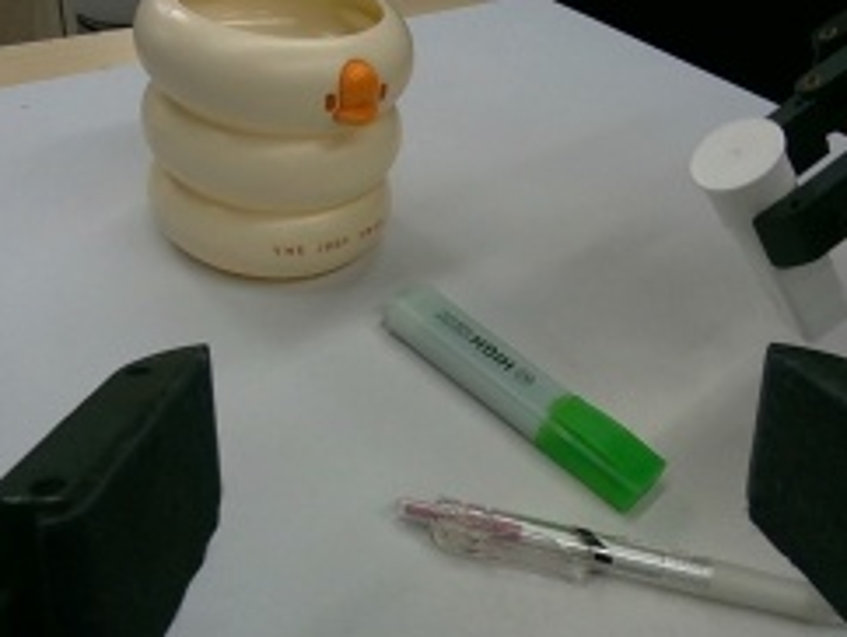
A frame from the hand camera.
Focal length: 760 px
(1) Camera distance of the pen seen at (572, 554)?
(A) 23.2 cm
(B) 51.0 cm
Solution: A
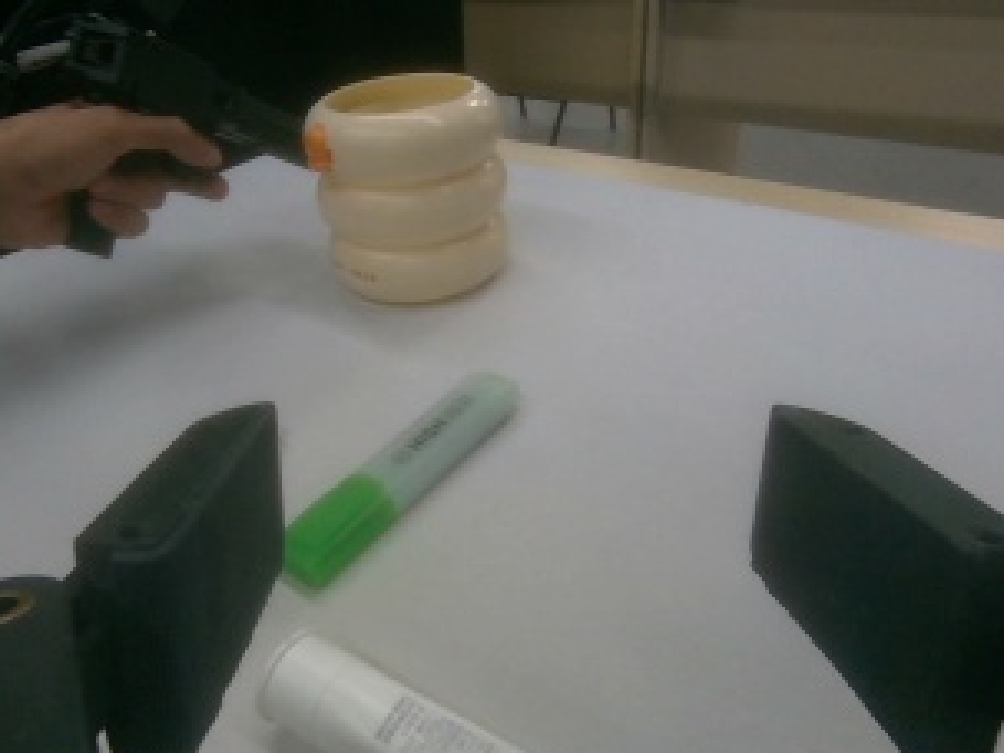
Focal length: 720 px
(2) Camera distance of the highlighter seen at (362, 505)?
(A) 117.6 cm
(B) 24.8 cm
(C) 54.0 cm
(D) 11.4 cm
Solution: B
